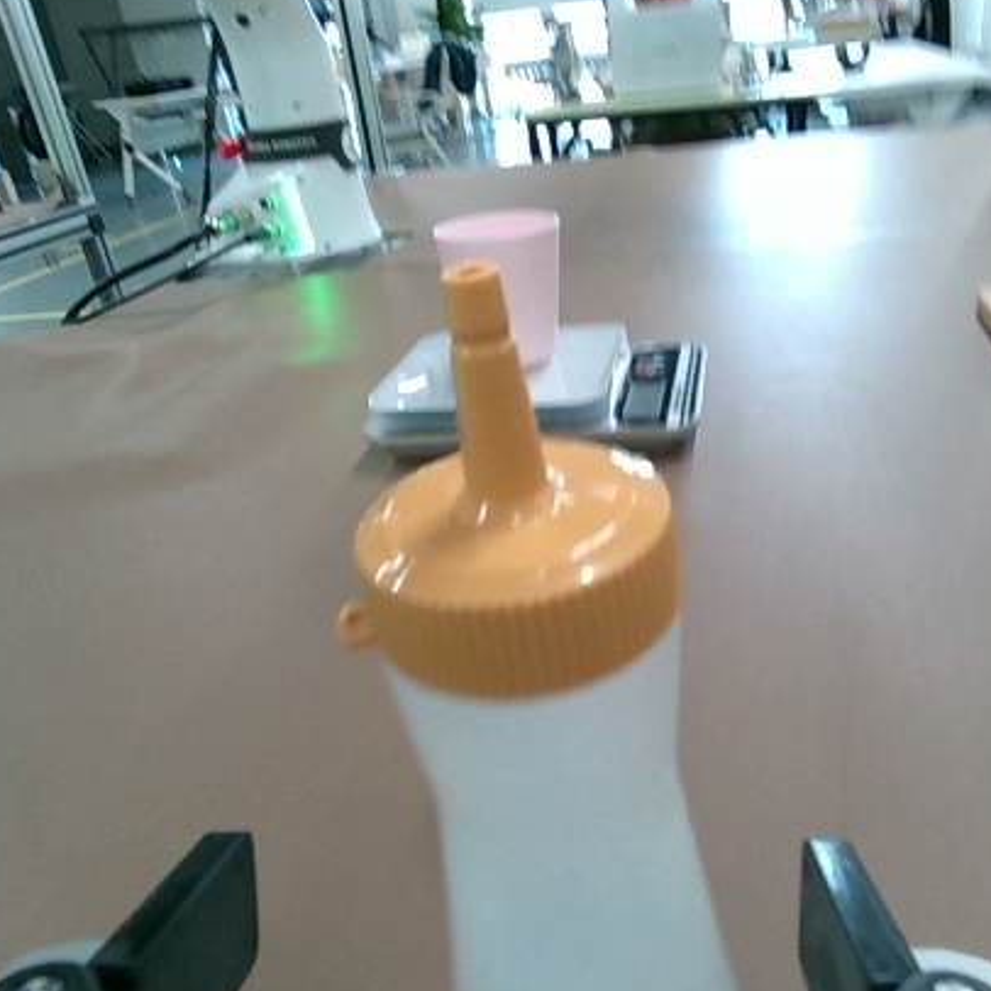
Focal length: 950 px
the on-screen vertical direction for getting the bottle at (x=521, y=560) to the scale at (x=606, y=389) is up
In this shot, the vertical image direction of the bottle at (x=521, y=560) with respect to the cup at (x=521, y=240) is down.
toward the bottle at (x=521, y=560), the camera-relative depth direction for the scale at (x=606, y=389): closer
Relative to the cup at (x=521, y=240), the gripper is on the right.
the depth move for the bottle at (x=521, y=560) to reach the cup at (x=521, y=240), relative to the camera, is farther
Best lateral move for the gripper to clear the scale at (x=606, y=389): left.
